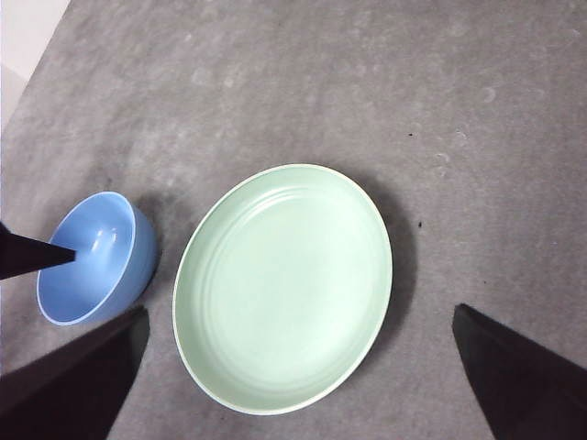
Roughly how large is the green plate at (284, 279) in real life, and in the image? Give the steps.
Physical span ≈ 19.4 cm
Edge pixels: (224, 404), (340, 174)
Apparent span = sqrt((340 - 224)^2 + (404 - 174)^2) = 258 px
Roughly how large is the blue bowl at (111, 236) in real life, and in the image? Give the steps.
Physical span ≈ 13.1 cm
Edge pixels: (46, 318), (141, 213)
Apparent span = sqrt((141 - 46)^2 + (318 - 213)^2) = 142 px
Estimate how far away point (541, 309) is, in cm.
25.7
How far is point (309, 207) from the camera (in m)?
0.368
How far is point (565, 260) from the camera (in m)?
0.261
